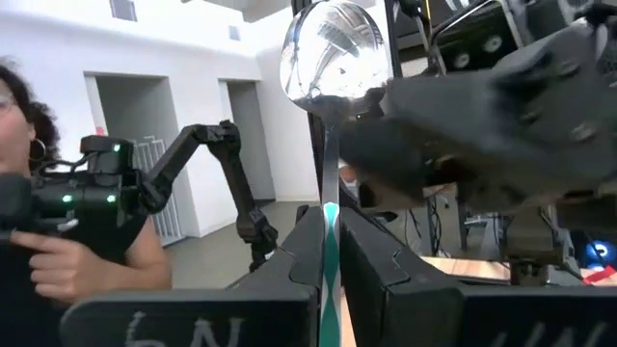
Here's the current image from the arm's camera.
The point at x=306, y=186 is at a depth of 14.2 ft.
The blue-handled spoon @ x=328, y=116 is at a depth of 0.4 ft.
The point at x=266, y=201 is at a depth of 15.1 ft.
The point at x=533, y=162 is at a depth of 0.4 ft.
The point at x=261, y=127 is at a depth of 14.8 ft.
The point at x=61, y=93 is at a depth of 9.2 ft.
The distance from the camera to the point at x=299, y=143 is 14.1 ft.
